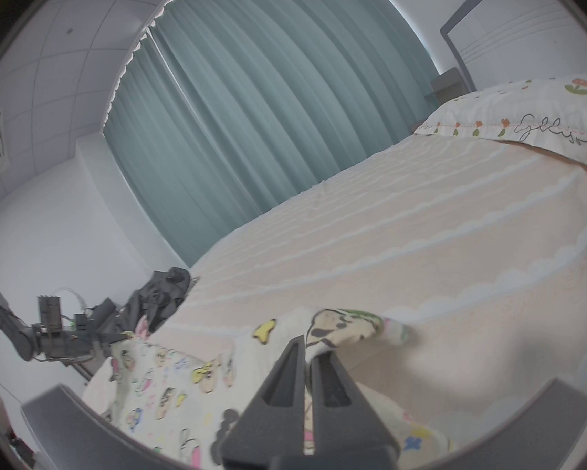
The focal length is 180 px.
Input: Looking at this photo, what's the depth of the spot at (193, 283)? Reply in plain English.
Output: Around 63.3cm.
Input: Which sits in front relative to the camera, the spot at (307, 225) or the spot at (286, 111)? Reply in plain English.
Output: It looks like the spot at (307, 225) is nearer.
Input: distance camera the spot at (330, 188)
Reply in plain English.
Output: The camera is 65.0cm from the spot at (330, 188).
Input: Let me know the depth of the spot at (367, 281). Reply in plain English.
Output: Close to 15.8cm.
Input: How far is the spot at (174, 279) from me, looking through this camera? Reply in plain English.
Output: Somewhere near 56.5cm.
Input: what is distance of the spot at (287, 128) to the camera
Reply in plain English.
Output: 114.8cm or so.
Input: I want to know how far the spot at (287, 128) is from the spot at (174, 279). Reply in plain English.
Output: I'd say 114.4cm.
